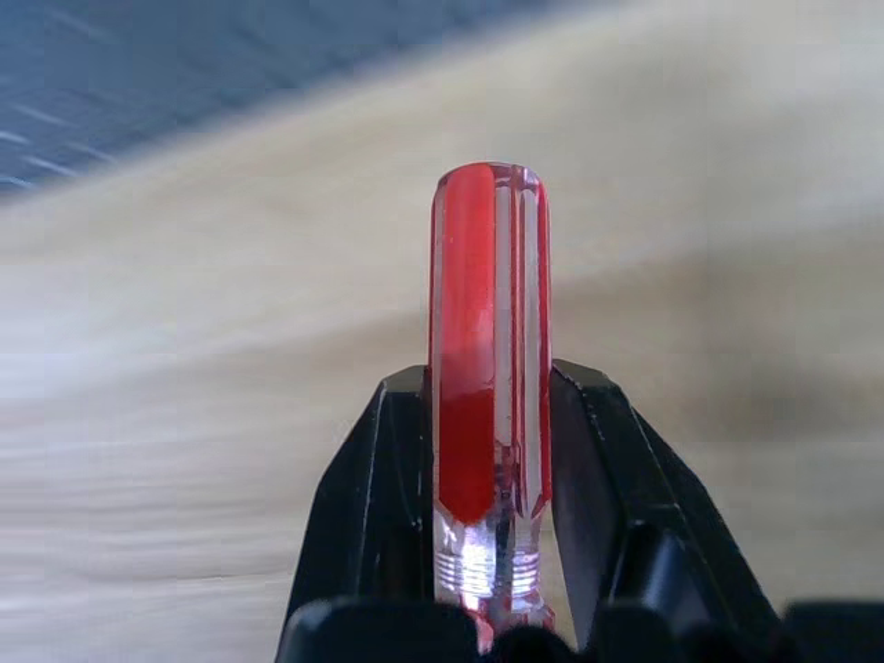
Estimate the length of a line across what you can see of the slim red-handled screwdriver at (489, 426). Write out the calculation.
Actual size: about 8.2 cm
Endpoints: (488, 162), (490, 624)
Size in pixels = sqrt((490 - 488)^2 + (624 - 162)^2) = 462 px
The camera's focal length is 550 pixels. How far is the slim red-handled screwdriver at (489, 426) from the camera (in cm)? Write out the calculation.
Distance = focal length * actual size / size in pixels = 550 * 8.2 / 462 = 9.8 cm
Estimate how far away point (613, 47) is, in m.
0.17
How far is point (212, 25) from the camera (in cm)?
17.9
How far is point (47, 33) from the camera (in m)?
0.18
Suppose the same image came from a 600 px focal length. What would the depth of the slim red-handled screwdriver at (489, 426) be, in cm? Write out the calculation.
Distance = focal length * actual size / size in pixels = 600 * 8.2 / 462 = 10.6 cm
